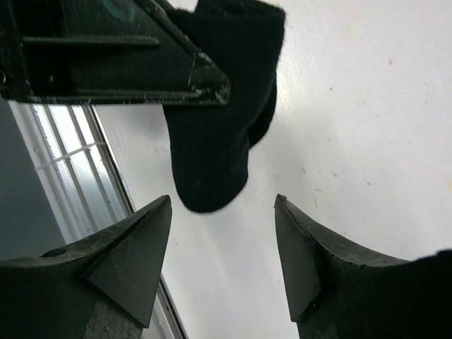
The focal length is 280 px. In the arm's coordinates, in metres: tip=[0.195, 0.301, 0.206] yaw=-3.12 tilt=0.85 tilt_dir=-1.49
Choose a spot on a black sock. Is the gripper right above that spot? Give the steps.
Black sock: pixel (239, 33)
Spot straight below the gripper: (221, 202)
Gap right in the image: about 0.012 m
Gap up in the image: about 0.071 m
Image right, in the arm's axes = (cos(yaw), sin(yaw)) = (cos(-3.12), sin(-3.12)) = (-1.000, -0.022)
Image up, in the arm's axes = (-sin(yaw), cos(yaw)) = (0.022, -1.000)
Move = gap right * image right + gap up * image up = 0.012 * (-1.000, -0.022) + 0.071 * (0.022, -1.000) = (-0.010, -0.071) m
Target = tip + move = (0.195, 0.301) + (-0.010, -0.071) = (0.185, 0.230) m
Length of the move = sqrt((-0.010)^2 + (-0.071)^2) = 0.072 m
Lined up (within 0.02 m)? 0.072 >= 0.02, so no
